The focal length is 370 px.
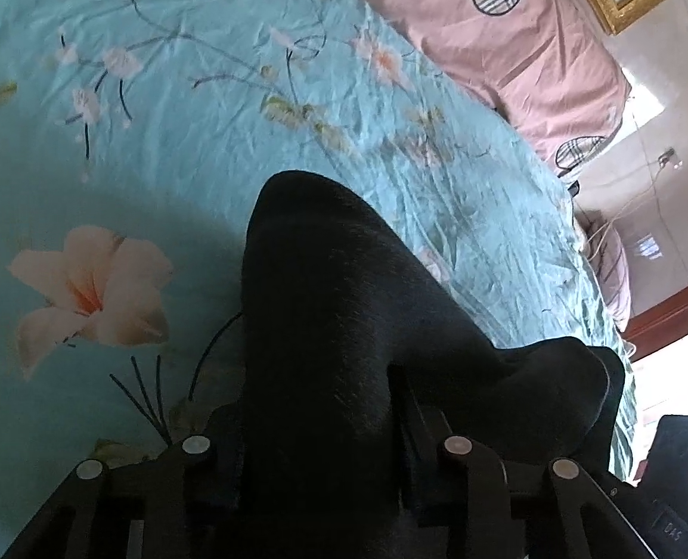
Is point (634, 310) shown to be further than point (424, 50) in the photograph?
Yes

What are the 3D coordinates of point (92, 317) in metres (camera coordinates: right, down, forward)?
(-0.089, 0.014, 0.107)

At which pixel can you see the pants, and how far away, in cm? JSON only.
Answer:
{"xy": [335, 334], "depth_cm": 10.0}

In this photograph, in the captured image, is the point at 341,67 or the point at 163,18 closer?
the point at 163,18

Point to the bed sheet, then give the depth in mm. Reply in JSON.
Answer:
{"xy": [37, 119], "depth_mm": 113}

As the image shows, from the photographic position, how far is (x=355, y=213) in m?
0.131

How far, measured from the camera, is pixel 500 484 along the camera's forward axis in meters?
0.063

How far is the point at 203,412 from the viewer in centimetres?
12.1

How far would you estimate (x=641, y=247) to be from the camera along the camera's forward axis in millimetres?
1473

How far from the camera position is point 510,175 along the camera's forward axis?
1.658 ft

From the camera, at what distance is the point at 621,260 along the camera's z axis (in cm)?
133.1

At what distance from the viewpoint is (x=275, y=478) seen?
3.01 inches

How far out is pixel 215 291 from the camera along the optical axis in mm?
148

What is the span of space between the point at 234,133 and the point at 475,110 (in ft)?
1.644

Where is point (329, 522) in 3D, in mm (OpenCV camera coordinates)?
(-3, 53, 68)

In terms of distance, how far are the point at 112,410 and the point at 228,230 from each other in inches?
3.84

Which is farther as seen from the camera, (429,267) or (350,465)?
(429,267)

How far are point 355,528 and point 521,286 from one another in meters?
0.347

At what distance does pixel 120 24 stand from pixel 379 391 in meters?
0.259
